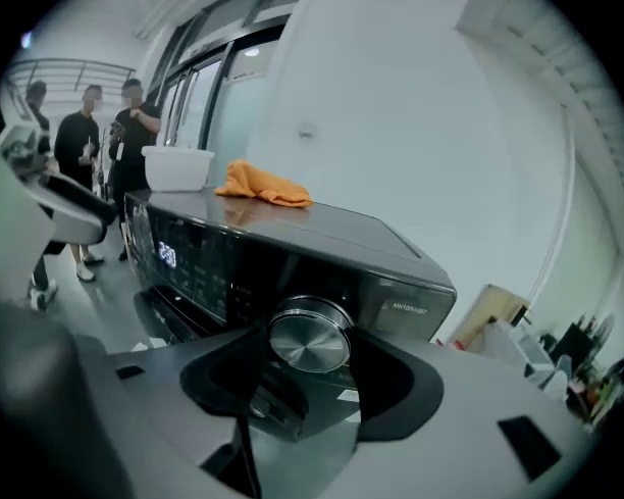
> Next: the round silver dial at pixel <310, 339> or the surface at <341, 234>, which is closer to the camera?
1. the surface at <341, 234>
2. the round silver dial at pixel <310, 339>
2
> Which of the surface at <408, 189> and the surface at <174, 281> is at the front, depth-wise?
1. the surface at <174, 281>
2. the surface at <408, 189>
1
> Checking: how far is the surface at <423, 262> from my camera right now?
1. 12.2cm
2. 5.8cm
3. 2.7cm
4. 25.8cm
1
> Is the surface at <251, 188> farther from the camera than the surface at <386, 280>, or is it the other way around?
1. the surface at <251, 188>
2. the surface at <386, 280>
1
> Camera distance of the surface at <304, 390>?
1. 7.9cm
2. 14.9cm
2
